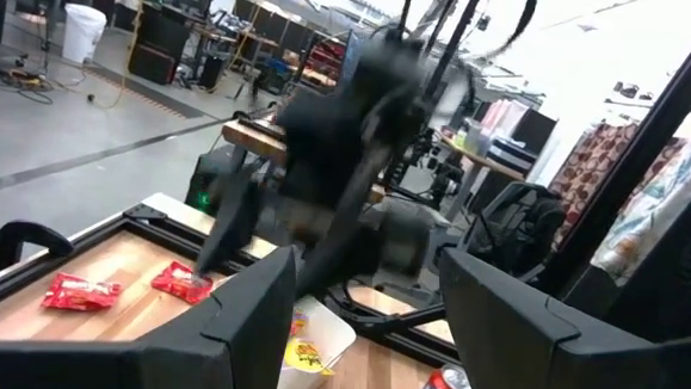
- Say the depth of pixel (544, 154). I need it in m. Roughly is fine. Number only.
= 4.1
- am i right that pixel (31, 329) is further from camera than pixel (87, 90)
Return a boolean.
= False
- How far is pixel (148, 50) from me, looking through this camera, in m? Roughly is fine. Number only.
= 5.1
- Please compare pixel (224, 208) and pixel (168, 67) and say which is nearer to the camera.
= pixel (224, 208)
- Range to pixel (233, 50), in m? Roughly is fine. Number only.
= 5.5
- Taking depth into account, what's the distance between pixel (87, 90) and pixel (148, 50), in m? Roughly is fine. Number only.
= 1.3
